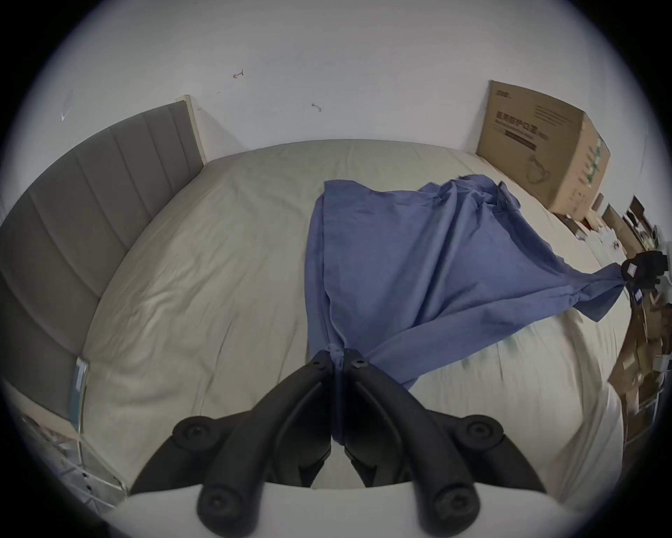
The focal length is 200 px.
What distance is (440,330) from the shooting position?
17.8 cm

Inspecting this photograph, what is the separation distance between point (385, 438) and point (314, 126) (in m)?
1.01

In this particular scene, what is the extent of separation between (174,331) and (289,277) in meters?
0.19

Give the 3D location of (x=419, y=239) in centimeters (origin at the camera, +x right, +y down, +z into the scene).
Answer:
(13.1, -4.9, 29.6)

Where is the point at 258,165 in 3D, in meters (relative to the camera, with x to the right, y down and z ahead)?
(-0.267, -0.359, 0.595)

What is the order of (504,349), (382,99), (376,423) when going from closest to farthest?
(376,423) < (504,349) < (382,99)

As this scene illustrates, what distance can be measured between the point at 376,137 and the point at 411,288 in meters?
0.89

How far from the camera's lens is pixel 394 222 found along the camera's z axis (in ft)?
1.06

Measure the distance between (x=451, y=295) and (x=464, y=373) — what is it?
0.10 meters

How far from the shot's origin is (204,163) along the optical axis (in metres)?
0.76

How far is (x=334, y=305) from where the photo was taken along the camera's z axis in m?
0.22

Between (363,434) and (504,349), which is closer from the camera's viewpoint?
(363,434)

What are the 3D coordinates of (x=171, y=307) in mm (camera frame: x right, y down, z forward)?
(-255, 58, 236)

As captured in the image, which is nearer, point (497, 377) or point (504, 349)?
point (497, 377)

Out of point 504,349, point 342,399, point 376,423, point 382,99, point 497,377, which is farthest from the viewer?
point 382,99

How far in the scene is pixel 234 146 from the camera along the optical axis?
767 millimetres

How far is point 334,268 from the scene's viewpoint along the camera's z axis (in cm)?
26.1

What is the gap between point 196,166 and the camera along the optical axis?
0.67m

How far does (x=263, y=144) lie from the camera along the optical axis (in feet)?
2.60

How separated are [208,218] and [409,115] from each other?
0.96 metres

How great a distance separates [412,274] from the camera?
24.7cm

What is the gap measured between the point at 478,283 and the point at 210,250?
43.9 cm

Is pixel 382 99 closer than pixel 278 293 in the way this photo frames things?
No
